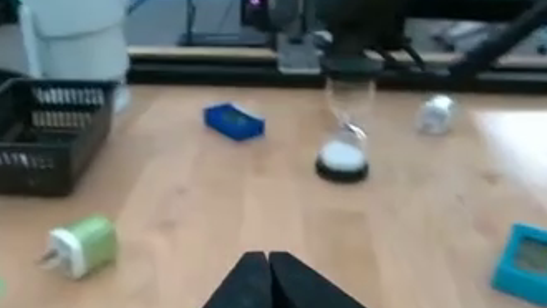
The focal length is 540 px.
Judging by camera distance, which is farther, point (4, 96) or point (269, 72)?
point (269, 72)

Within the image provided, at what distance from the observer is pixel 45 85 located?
51.1cm

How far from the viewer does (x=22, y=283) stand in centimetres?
32.2

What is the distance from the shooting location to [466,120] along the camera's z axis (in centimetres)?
60.2

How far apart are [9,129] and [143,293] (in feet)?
0.883

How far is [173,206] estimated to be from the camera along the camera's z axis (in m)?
0.417

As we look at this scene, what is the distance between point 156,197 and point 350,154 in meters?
0.167

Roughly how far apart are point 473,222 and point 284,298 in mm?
365

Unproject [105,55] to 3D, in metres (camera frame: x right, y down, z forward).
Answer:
(-0.177, -0.104, 0.553)

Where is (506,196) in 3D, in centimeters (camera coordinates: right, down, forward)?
(18.7, 3.5, 45.7)

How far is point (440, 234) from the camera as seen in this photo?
1.317 feet

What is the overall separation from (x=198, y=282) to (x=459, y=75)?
1.521 feet

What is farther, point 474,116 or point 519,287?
point 474,116

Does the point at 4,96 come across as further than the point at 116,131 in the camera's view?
No

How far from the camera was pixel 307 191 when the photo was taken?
1.474 feet

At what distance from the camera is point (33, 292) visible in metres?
0.317

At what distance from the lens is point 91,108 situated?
1.708ft

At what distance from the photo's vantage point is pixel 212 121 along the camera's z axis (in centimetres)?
54.7

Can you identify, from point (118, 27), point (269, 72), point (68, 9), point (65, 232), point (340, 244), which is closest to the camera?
point (65, 232)

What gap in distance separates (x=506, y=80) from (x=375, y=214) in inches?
13.50

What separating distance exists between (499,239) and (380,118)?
0.740 feet

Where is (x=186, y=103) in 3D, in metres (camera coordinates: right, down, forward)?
(-0.101, -0.058, 0.613)

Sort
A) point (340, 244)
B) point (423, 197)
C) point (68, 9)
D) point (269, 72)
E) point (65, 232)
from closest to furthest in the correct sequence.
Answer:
1. point (65, 232)
2. point (340, 244)
3. point (423, 197)
4. point (68, 9)
5. point (269, 72)
